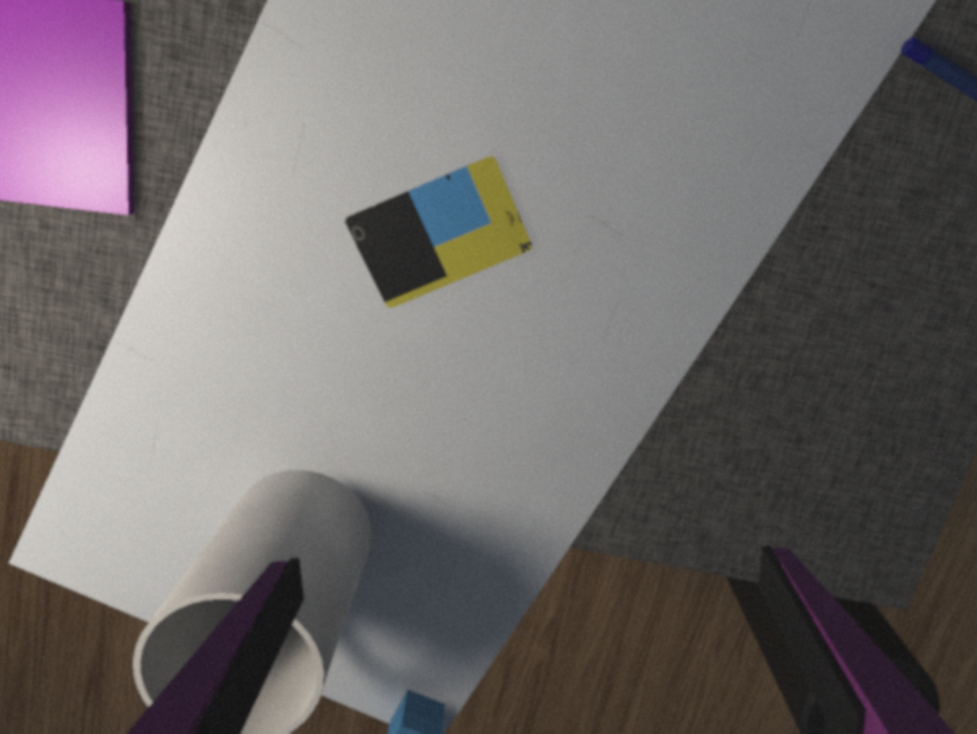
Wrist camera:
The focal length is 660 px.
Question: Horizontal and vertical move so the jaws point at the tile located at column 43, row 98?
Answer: Left: 9.3 inches, then up: 3.7 inches.

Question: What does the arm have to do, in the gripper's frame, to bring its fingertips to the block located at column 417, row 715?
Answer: Left: 2.7 inches, then down: 10.7 inches, then forward: 8.9 inches.

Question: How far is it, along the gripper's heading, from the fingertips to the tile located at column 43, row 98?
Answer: 9.2 inches.

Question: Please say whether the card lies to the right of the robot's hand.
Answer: No.

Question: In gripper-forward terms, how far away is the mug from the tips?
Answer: 6.1 inches.

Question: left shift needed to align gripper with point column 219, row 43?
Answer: Yes.

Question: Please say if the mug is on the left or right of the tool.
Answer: Left.

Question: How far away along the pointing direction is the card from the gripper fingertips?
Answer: 9.5 inches.

